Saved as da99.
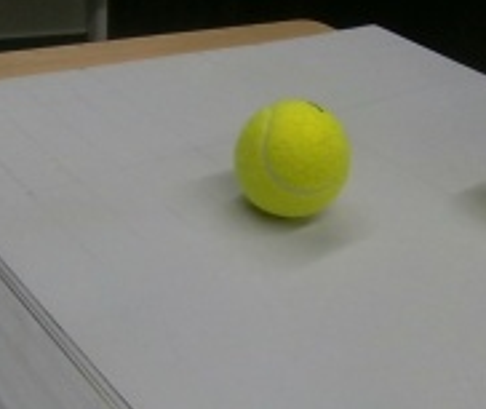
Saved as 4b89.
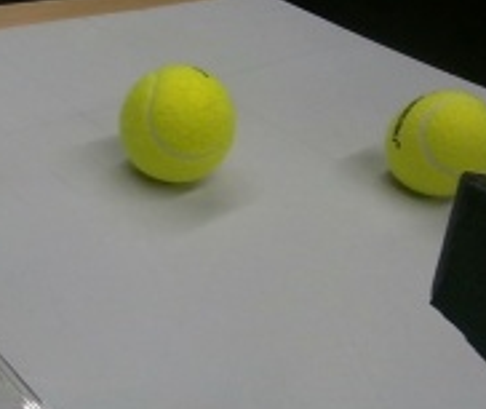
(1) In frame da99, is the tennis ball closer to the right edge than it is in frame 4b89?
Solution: yes
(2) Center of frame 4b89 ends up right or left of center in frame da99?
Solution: right
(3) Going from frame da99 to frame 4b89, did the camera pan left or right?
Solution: right
